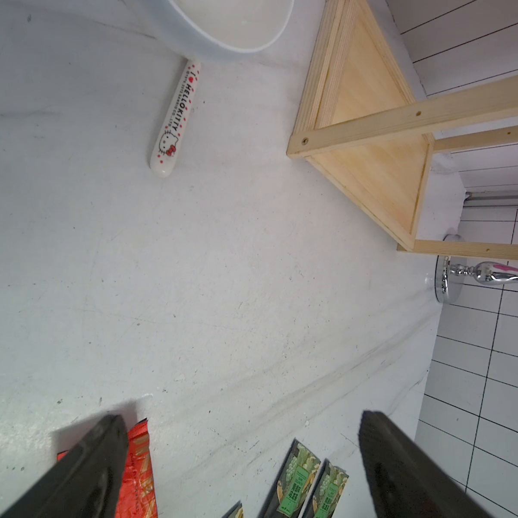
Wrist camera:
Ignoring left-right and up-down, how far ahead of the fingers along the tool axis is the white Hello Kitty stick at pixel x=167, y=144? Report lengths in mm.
About 147 mm
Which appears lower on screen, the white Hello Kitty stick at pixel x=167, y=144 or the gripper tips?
The gripper tips
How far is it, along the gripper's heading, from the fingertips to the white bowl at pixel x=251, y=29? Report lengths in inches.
About 6.5 in
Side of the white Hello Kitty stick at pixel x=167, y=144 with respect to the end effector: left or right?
Left
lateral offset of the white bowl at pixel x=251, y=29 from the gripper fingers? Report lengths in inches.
0.4 in right
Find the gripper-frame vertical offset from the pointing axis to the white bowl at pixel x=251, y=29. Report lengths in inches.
5.0 in up
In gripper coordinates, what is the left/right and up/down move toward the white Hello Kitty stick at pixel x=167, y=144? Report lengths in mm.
46 mm left, 65 mm up
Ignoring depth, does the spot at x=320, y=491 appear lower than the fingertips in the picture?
Yes
